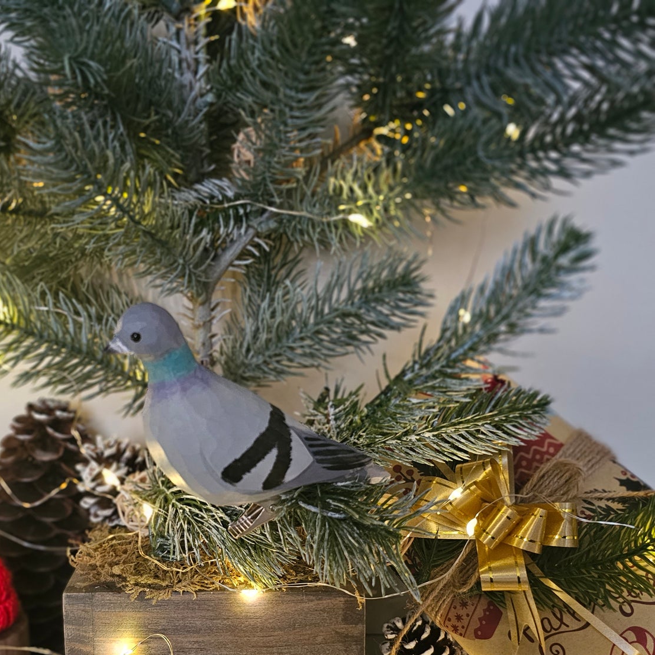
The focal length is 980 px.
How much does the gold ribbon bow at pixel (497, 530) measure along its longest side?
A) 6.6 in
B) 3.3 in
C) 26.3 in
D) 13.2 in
B) 3.3 in
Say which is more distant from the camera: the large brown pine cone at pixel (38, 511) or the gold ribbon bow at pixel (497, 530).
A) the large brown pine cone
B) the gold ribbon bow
A) the large brown pine cone
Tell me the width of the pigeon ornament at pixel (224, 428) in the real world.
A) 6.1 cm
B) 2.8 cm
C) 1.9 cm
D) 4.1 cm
D) 4.1 cm
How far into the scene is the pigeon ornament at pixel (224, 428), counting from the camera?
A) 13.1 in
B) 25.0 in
A) 13.1 in
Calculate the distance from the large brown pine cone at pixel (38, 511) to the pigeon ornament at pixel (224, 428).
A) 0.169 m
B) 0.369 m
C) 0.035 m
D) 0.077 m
A) 0.169 m
